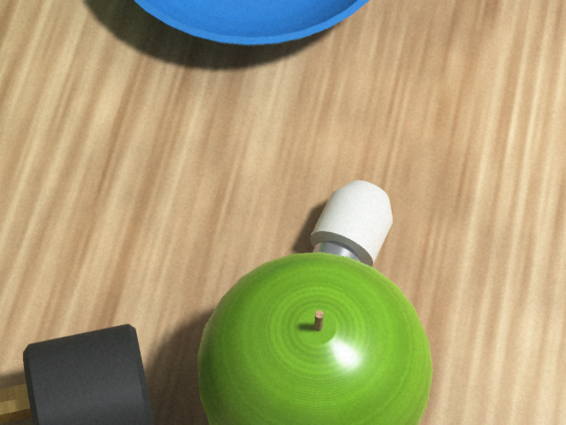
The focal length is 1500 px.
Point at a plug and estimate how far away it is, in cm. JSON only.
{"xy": [354, 222], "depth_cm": 51.6}
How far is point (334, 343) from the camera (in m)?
0.448
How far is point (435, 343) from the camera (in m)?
0.522
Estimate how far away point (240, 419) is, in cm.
45.4
